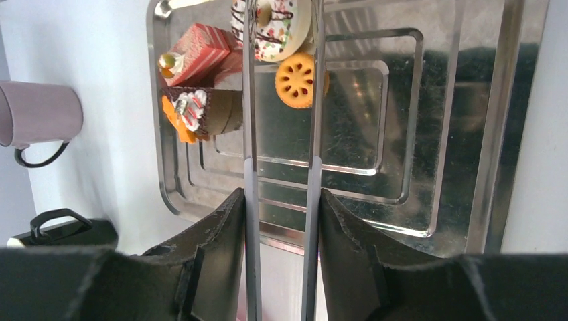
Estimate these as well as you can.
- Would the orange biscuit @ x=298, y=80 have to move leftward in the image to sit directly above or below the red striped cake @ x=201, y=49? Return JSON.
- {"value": "yes"}
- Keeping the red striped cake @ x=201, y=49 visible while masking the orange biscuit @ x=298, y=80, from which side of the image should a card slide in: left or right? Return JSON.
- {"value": "right"}
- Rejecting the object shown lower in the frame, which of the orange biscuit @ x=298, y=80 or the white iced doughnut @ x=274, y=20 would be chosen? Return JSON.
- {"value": "the white iced doughnut"}
